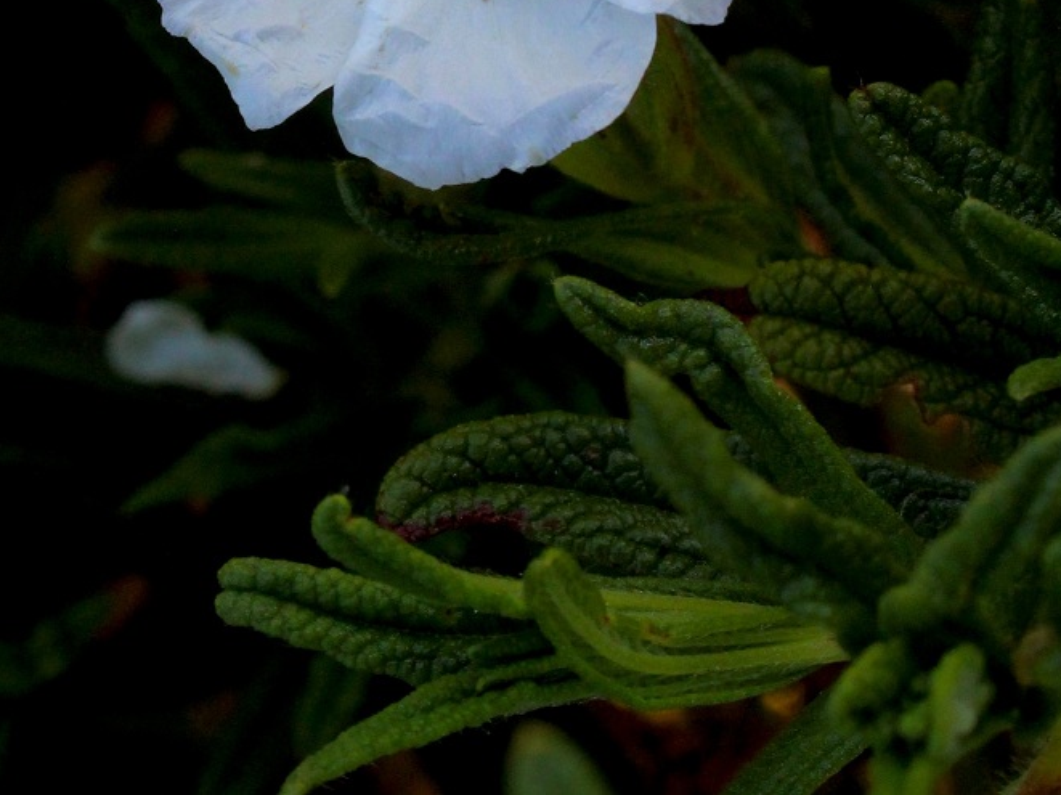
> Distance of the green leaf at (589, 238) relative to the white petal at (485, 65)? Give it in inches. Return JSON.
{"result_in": 0.7}
